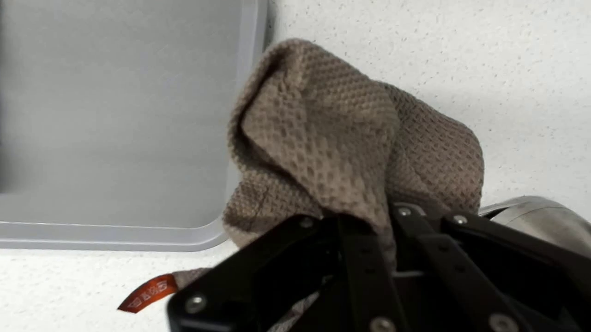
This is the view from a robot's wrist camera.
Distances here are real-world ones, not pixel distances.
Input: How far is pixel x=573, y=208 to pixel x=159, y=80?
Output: 0.540 m
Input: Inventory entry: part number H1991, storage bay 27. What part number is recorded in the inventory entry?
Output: The part number recorded is H1991.
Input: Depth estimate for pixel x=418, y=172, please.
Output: 0.165 m
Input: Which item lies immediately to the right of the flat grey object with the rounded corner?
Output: The brown cloth
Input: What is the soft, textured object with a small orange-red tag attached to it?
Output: It is a brown cloth.
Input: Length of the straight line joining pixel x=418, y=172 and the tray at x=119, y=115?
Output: 0.269 m
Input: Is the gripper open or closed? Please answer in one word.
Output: Closed
